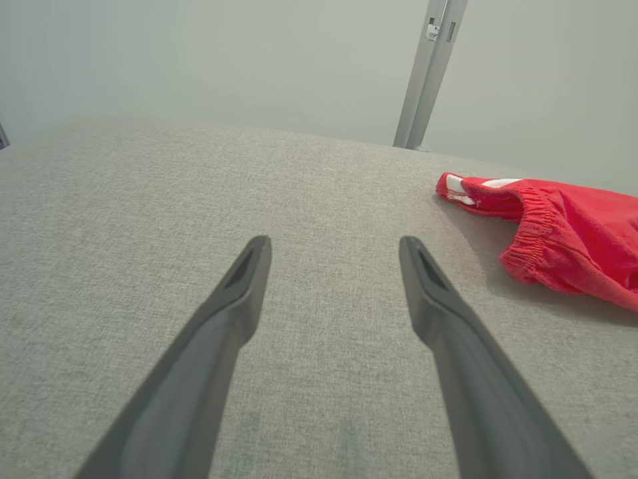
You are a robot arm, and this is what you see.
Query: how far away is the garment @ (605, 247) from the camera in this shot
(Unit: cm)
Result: 21.9 centimeters.
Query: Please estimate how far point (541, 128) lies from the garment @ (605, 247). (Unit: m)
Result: 0.637 meters.
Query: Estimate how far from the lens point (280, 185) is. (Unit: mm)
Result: 309 millimeters.
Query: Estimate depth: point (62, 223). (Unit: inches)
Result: 9.6 inches.
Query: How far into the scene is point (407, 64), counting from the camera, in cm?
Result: 64.4 centimeters.
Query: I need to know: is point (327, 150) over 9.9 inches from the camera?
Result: Yes.
